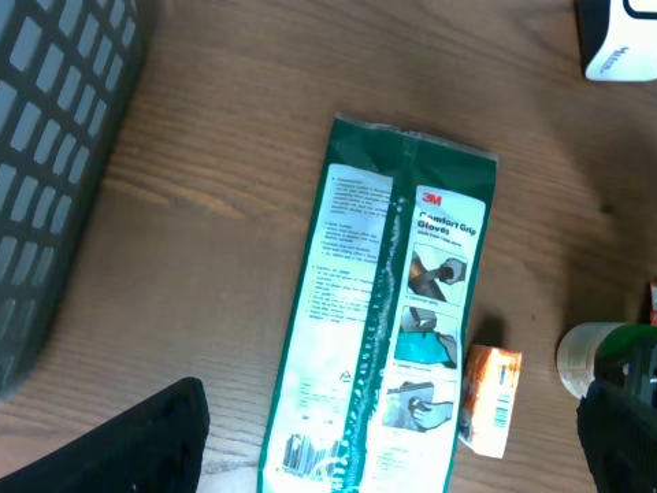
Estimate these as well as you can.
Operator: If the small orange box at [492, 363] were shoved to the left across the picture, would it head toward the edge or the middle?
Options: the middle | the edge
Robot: the middle
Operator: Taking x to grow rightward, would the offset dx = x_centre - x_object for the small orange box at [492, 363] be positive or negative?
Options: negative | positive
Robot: negative
